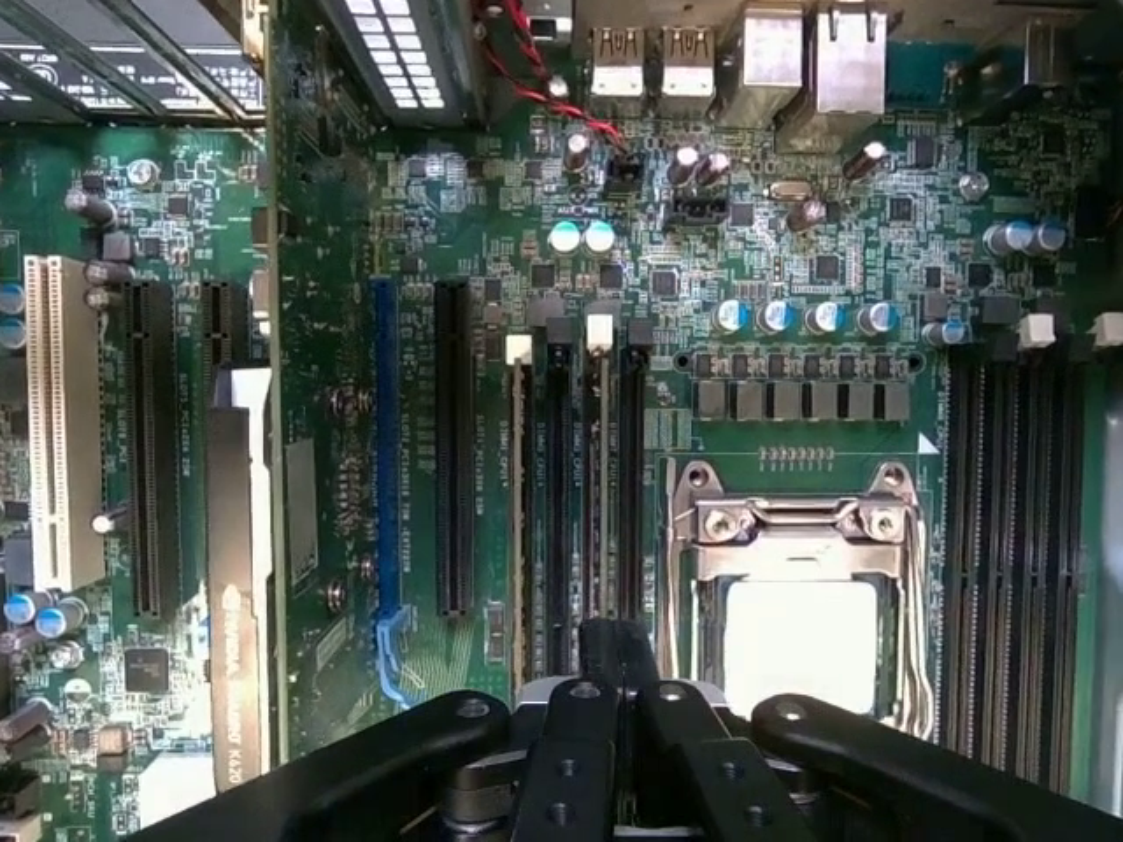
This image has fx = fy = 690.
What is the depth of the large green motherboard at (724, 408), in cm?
19.2
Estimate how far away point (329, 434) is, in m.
0.145
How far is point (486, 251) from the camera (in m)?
0.189
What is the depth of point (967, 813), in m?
0.081
